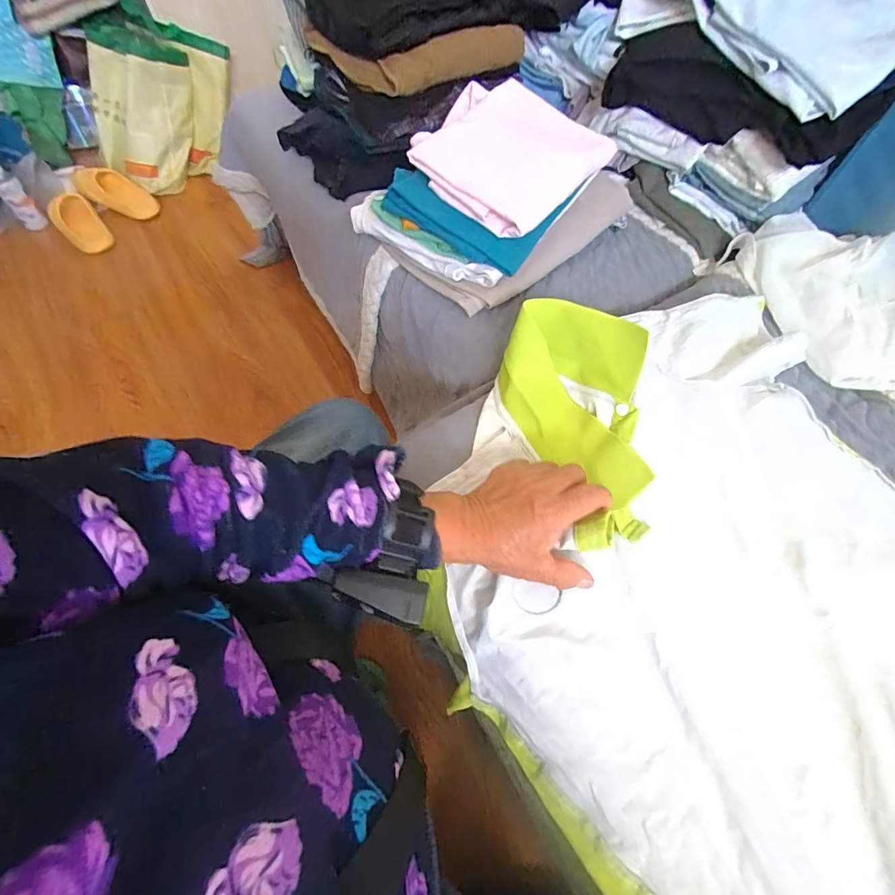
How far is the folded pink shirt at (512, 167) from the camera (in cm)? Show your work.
Endpoints: (449, 204), (552, 106)
Real span: about 17.2 cm
Apparent span = sqrt((552 - 449)^2 + (204 - 106)^2) = 142 px
Focal length: about 450 px
Distance = focal length * real span / apparent span = 450 * 17.2 / 142 = 54.5 cm
